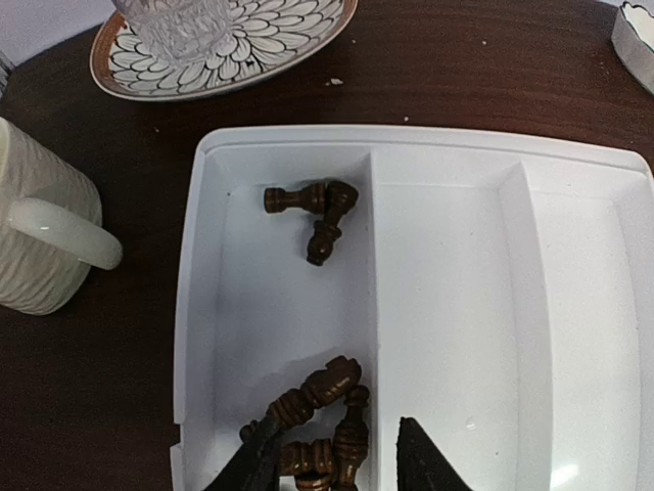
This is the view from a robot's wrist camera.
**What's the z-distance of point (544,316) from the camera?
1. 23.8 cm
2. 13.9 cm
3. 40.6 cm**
2

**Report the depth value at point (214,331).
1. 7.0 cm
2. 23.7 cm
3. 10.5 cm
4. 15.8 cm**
4

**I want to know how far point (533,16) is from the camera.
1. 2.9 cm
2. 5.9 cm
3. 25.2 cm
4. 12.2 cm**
3

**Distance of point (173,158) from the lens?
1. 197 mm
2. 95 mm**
1

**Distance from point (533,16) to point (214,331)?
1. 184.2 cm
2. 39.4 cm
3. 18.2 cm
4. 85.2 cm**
2

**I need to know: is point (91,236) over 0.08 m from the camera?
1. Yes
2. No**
1

